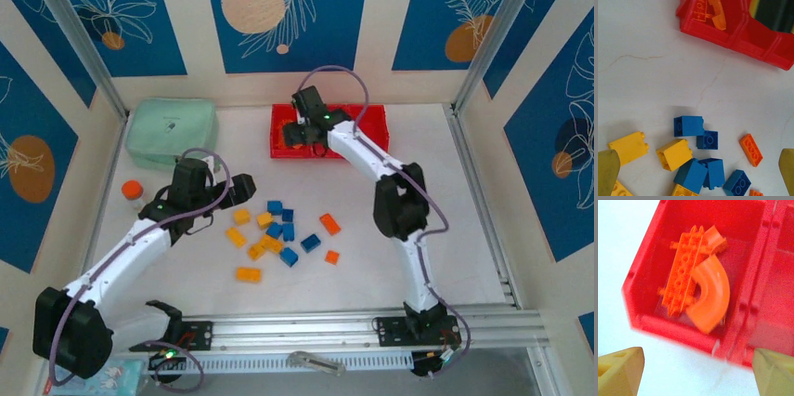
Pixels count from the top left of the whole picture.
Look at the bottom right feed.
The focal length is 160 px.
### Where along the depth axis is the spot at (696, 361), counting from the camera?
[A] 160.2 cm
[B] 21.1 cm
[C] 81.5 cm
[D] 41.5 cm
[B] 21.1 cm

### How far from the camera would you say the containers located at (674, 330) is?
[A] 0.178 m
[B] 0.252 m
[A] 0.178 m

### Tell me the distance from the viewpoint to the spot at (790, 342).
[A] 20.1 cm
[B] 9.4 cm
[A] 20.1 cm

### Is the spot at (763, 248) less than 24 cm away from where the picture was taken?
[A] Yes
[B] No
[A] Yes

